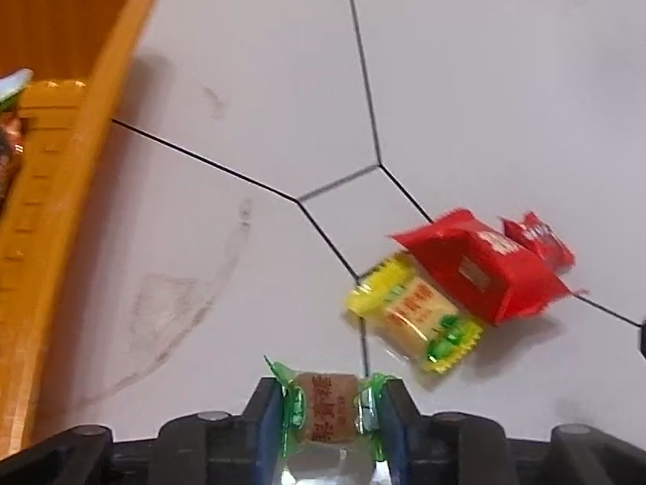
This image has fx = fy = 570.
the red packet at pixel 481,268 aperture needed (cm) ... 3.0
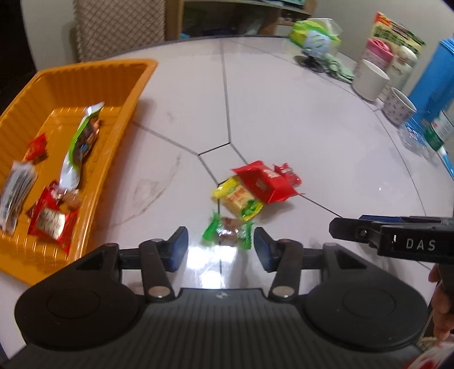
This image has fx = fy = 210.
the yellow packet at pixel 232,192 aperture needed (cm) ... 2.6
